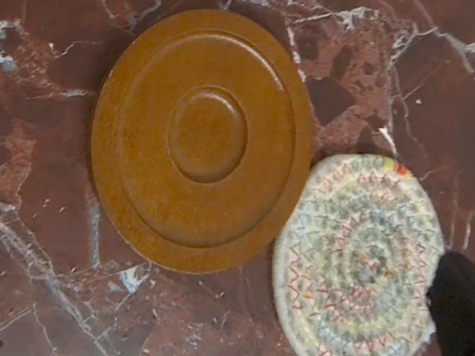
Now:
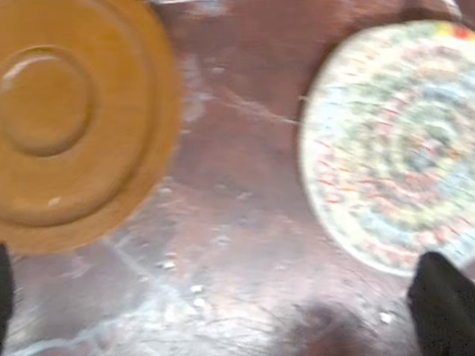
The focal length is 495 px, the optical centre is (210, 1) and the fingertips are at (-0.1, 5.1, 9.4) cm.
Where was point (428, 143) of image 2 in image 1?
[371, 260]
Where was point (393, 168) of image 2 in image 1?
[344, 280]
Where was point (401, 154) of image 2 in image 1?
[351, 268]
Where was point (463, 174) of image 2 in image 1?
[393, 292]
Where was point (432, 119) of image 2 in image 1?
[375, 240]
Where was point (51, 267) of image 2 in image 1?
out of view
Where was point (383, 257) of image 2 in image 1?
out of view
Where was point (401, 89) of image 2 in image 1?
[356, 210]
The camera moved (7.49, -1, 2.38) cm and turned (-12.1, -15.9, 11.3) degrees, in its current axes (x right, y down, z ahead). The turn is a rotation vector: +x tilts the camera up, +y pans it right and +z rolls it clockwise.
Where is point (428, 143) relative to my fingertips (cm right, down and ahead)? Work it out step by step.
In image 1: (371, 260)
Lens distortion: small
Without the rotation = (371, 260) rotated by (12.1, 15.9, -11.3) degrees = (564, 115)
Disparity in x = 564 - 428 = 136 px
Pixels from centre = 564 - 210 = 354 px
Depth = (focal length * move right - pixels from centre * move ahead) / disparity = (495 * 7.49 - 354 * 2.38) / 136 = (3707.55 - 842.52) / 136 = 2865.03 / 136 = 21.1 cm
Right of the camera ≈ 9.3 cm
Down from the camera ≈ 5.7 cm
Offset = (right, down, depth) - fingertips = (9.3, 5.7, 21.1) - (-0.1, 5.1, 9.4) = (9.4, 0.6, 11.7) cm
Between the fingers? no
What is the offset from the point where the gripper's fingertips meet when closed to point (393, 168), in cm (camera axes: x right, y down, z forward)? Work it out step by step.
In image 1: (344, 280)
Lens distortion: small
Without the rotation = (344, 280) rotated by (12.1, 15.9, -11.3) degrees = (534, 137)
Disparity in x = 534 - 393 = 141 px
Pixels from centre = 534 - 210 = 324 px
Depth = (focal length * move right - pixels from centre * move ahead) / disparity = (495 * 7.49 - 324 * 2.38) / 141 = (3707.55 - 771.12) / 141 = 2936.43 / 141 = 20.8 cm
Right of the camera ≈ 7.7 cm
Down from the camera ≈ 6.6 cm
Offset = (right, down, depth) - fingertips = (7.7, 6.6, 20.8) - (-0.1, 5.1, 9.4) = (7.8, 1.5, 11.4) cm
Between the fingers? no
